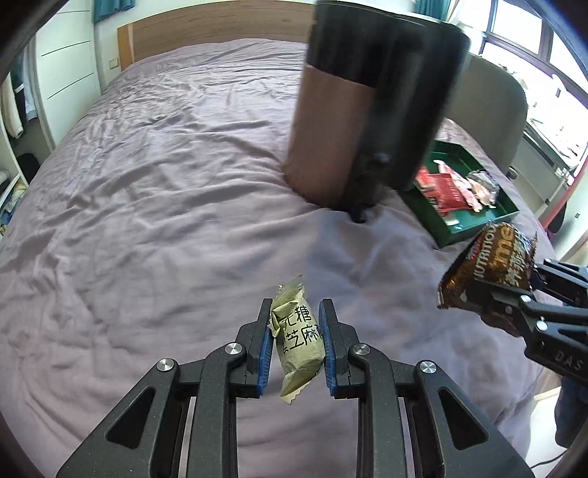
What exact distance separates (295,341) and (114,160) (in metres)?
0.428

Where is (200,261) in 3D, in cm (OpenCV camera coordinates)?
(-8.8, 1.2, 19.7)

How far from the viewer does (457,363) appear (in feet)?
0.514

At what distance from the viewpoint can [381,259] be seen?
218 millimetres

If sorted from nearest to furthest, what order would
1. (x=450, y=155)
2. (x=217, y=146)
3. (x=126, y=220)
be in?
1. (x=126, y=220)
2. (x=217, y=146)
3. (x=450, y=155)

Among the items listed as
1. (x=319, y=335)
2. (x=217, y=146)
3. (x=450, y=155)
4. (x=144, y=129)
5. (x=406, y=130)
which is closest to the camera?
(x=319, y=335)

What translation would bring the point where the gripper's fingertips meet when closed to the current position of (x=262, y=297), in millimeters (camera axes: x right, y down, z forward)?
(-27, 7, 55)

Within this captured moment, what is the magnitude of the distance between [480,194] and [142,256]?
0.520 meters

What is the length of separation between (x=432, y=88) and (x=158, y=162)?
32.8 cm

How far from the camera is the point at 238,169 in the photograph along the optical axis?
278 millimetres

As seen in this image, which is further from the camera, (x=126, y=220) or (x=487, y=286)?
(x=126, y=220)

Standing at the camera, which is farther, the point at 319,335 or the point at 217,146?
the point at 217,146

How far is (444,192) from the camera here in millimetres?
277

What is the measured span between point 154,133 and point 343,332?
0.452 meters

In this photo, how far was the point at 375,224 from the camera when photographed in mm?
241

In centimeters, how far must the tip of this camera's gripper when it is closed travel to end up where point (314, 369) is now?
4.9

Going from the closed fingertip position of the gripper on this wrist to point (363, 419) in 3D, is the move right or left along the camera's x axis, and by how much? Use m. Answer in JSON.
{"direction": "right", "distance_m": 0.021}

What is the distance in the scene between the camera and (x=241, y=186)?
25.5 centimetres

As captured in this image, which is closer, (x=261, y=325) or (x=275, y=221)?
(x=261, y=325)

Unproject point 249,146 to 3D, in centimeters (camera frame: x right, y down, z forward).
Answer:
(-6.6, -14.9, 30.0)

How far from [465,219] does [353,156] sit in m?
0.229

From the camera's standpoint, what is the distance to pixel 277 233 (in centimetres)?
21.9

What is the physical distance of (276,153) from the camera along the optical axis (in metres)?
0.312

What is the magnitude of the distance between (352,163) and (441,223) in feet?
0.438

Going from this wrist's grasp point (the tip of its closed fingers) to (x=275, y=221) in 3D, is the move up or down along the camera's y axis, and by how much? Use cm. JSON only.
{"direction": "up", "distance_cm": 6.2}

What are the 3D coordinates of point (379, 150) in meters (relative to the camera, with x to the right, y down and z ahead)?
(0.081, -0.094, 0.192)

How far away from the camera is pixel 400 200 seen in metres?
0.284
